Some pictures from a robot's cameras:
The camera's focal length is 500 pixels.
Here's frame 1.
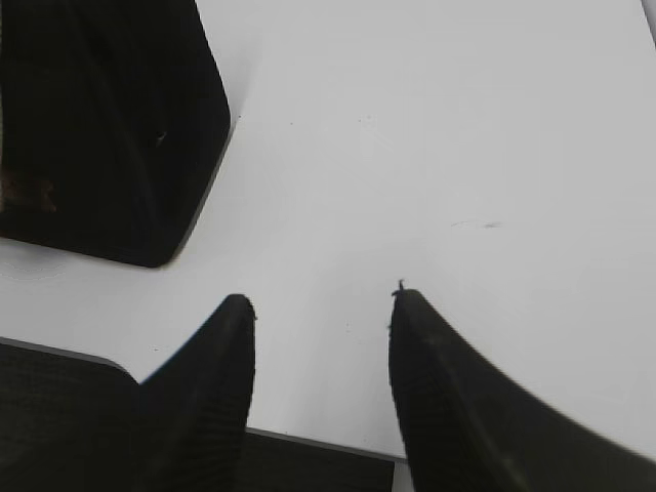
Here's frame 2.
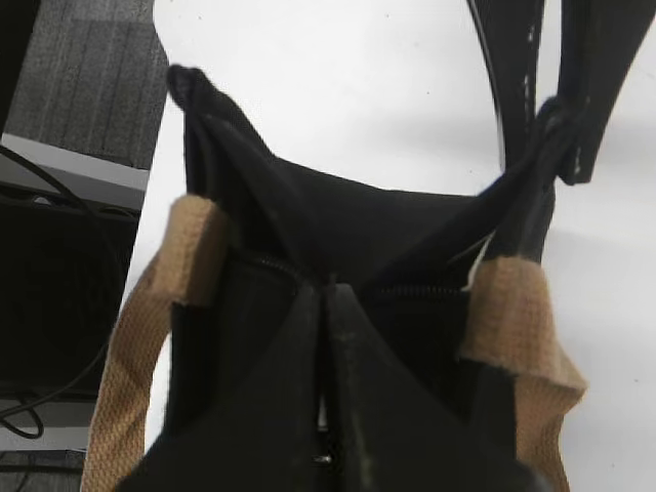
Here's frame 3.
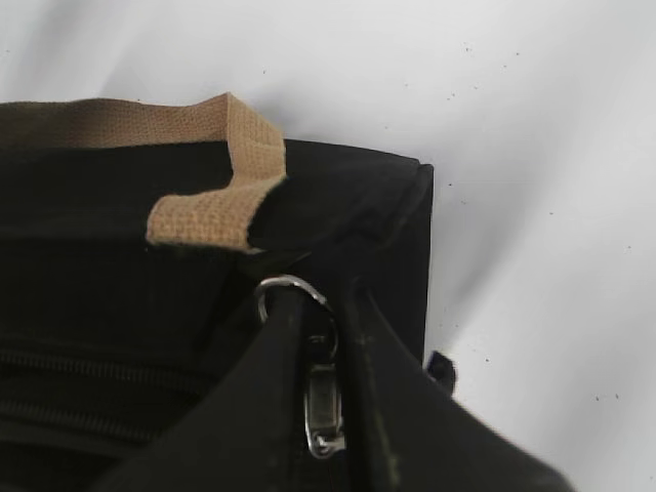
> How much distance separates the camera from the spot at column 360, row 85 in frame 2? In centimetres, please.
35.0
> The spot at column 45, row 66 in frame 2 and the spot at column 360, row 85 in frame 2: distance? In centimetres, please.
123.0
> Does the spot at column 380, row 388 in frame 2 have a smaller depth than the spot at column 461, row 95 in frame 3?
yes
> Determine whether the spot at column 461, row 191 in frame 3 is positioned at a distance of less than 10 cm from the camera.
no
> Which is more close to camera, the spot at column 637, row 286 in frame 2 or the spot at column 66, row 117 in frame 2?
spot at column 637, row 286 in frame 2
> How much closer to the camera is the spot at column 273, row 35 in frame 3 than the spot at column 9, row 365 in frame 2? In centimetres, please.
26.8
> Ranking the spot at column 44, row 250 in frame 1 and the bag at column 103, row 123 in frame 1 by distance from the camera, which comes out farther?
spot at column 44, row 250 in frame 1
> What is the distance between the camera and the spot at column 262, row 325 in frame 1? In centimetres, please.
36.7
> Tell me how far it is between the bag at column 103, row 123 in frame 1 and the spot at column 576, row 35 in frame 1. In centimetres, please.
50.4
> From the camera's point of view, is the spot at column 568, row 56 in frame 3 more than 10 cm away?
yes
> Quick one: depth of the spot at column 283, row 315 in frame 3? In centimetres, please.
10.2
